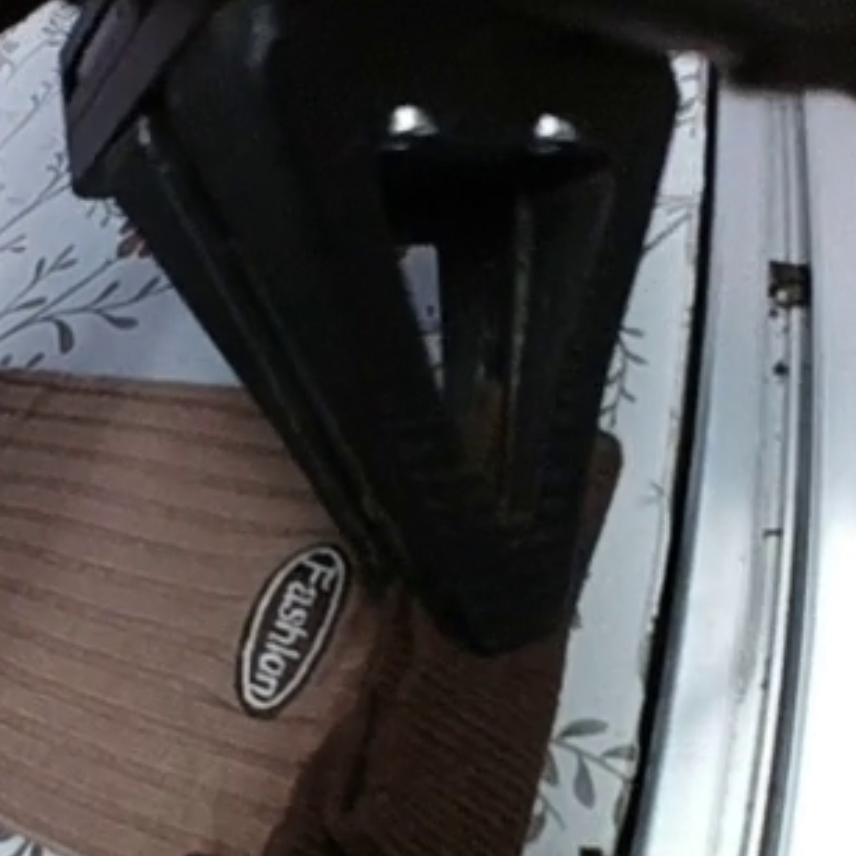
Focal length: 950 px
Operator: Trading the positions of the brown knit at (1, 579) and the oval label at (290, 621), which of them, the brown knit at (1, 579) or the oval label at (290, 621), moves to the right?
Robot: The brown knit.
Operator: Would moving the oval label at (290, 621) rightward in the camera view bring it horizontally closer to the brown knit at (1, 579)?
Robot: No.
